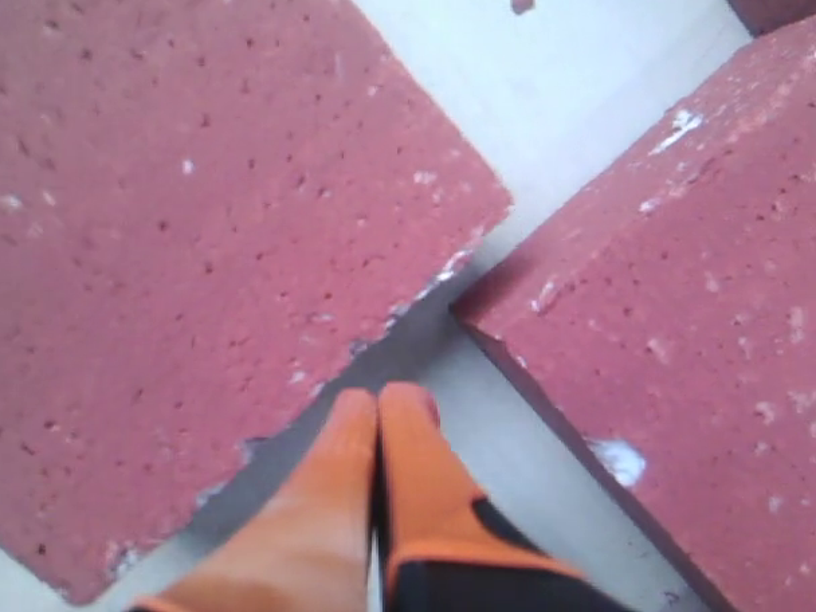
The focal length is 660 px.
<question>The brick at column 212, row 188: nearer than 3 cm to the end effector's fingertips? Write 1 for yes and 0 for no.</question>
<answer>0</answer>
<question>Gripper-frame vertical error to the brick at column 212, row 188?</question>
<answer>up: 4.2 cm</answer>
